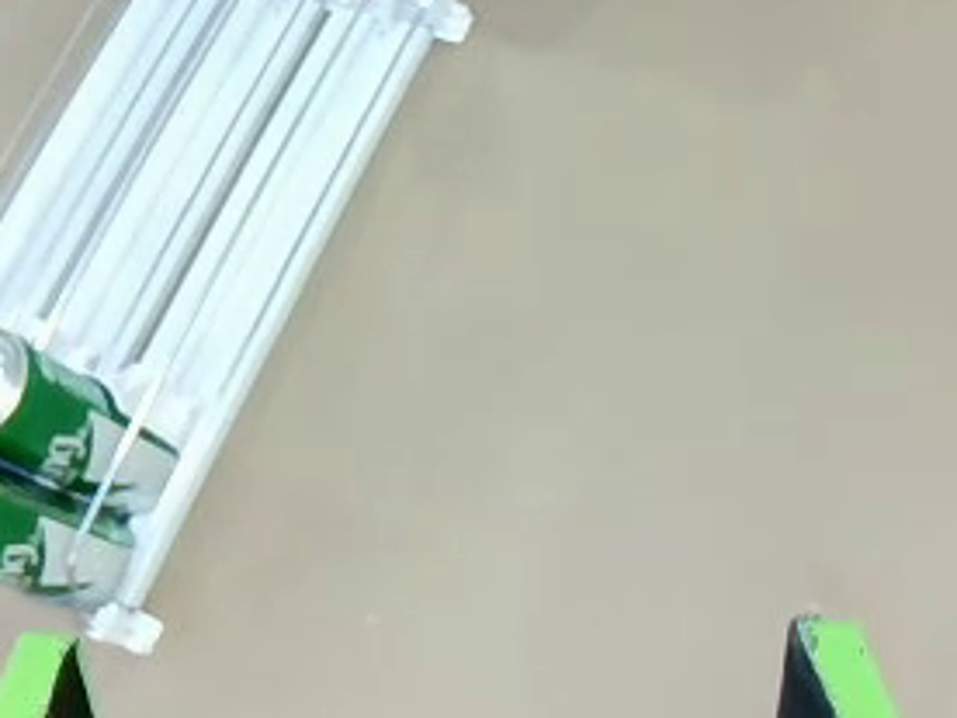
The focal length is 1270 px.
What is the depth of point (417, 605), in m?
0.56
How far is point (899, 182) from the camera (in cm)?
56.9
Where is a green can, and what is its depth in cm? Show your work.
Location: (43, 417)
Edges: (27, 471), (78, 376)
Apparent size = √((78 − 27)² + (471 − 376)²) = 108 px
True size ≈ 4.8 cm
Distance = focal length × true size ÷ apparent size = 1270 × 4.8 ÷ 108 = 56.4 cm
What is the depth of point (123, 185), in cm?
71.3
